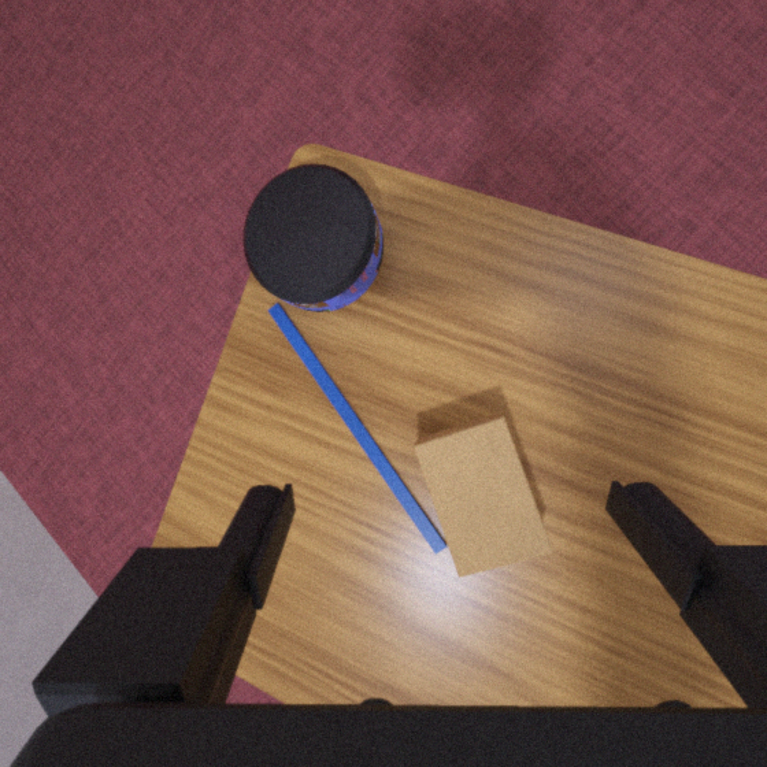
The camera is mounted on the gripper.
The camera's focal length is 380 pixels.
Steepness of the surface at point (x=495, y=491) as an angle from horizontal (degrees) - 0°
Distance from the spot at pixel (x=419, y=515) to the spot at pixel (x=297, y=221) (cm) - 19.8 cm
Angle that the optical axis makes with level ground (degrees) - 80°
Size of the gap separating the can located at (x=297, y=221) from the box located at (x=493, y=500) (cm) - 10.0 cm
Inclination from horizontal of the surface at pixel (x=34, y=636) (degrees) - 90°
